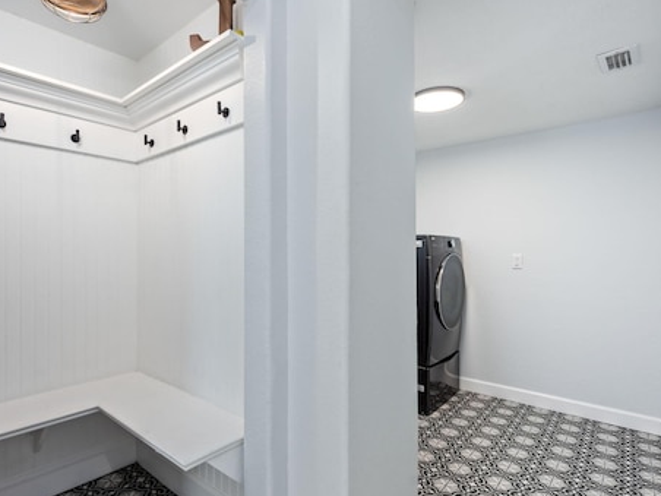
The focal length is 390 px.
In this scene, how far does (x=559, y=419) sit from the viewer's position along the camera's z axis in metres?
2.97

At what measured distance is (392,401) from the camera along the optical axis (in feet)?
4.57

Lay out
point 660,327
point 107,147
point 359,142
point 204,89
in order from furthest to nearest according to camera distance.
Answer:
point 660,327, point 107,147, point 204,89, point 359,142

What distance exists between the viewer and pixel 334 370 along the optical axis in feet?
3.93

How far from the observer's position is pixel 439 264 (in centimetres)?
309

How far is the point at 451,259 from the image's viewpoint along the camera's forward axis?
3.27 meters

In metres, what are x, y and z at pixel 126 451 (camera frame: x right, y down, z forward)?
(-1.17, 1.16, 2.11)

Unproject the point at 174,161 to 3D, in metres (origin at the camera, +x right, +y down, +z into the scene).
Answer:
(-0.80, -0.44, 1.96)

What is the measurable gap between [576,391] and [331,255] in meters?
2.79

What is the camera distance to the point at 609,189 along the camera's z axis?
2.98m

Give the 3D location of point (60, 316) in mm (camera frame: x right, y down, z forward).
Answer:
(-1385, 352, 1893)

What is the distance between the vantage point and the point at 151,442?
1.41m

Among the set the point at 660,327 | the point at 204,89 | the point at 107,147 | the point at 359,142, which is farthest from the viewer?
the point at 660,327

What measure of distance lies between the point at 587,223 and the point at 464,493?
6.93 feet

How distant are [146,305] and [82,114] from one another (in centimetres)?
105

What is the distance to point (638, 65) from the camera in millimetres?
2168

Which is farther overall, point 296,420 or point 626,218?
point 626,218

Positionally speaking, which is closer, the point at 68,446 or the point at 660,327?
the point at 68,446

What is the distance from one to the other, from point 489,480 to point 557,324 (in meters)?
1.50

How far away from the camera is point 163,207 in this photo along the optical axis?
202 centimetres

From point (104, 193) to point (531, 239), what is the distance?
3.06 metres

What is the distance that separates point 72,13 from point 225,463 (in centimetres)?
203

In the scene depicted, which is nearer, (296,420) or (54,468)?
(296,420)
